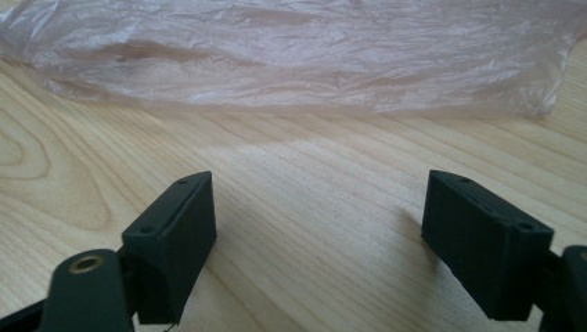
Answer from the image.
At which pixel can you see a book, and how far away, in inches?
I can't find the book in this picture.
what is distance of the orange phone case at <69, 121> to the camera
No orange phone case in view, so I can't say.
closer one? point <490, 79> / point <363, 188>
point <363, 188>
